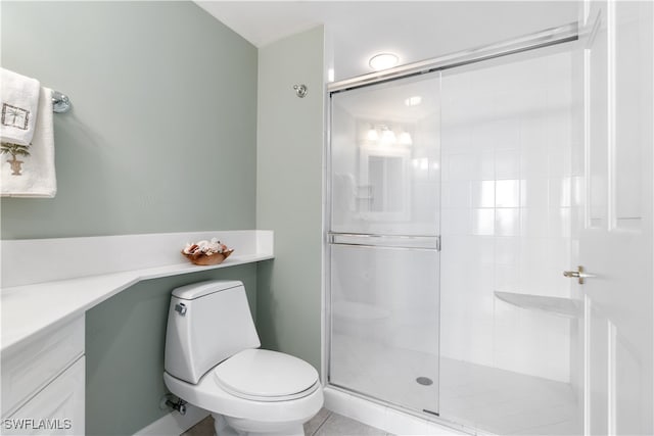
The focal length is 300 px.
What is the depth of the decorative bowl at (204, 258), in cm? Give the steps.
Endpoints: (182, 253), (233, 251)
Real span ≈ 25.8 cm
Apparent span = √((233 − 182)² + (253 − 251)²) = 51 px
Distance from the camera = focal length × real span / apparent span = 300 × 25.8 / 51 = 151.8 cm
